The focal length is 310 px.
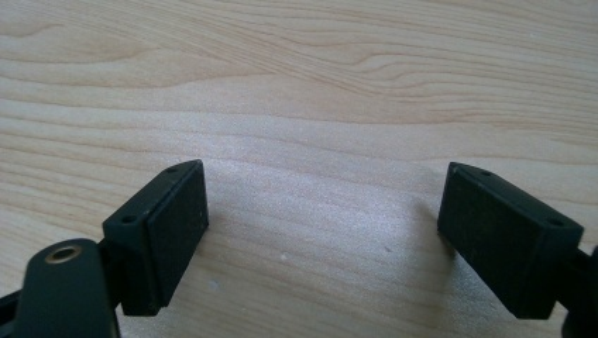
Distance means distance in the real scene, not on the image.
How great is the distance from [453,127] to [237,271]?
0.316 ft

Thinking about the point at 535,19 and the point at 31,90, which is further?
the point at 535,19

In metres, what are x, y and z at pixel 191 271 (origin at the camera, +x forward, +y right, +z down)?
(0.096, -0.034, 0.032)

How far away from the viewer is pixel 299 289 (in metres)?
0.094

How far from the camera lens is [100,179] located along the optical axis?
0.359ft

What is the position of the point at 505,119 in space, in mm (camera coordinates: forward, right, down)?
(122, 83, -20)

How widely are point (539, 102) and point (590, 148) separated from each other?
0.025 m

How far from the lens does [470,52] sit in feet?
0.454

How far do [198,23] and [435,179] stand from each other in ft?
0.420

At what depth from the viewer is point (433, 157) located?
0.374ft

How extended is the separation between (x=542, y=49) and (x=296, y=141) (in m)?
0.123

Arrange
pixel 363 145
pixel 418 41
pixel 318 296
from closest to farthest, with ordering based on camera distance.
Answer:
1. pixel 318 296
2. pixel 363 145
3. pixel 418 41

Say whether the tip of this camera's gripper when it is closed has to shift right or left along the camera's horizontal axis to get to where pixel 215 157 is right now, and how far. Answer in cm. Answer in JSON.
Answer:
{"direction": "left", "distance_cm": 4.0}

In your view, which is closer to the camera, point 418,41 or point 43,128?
point 43,128

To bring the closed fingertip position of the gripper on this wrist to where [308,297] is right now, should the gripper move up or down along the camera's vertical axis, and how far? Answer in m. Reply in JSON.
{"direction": "down", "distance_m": 0.033}

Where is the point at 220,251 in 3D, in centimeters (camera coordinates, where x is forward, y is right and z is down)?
(9.9, -2.5, 2.7)

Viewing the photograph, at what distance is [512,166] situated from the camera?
11.2cm

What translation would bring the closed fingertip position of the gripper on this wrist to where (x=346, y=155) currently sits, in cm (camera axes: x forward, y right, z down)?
(0.2, 0.9, -1.1)

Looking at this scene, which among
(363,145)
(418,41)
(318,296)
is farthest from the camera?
(418,41)

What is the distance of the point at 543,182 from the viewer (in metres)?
0.110

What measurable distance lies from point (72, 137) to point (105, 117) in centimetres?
1.4

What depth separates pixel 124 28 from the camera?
0.145 m

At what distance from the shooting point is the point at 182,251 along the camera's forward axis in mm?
71

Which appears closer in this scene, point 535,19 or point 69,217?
point 69,217

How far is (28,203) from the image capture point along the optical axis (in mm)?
106

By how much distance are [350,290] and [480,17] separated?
0.476ft

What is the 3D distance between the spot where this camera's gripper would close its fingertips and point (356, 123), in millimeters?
29
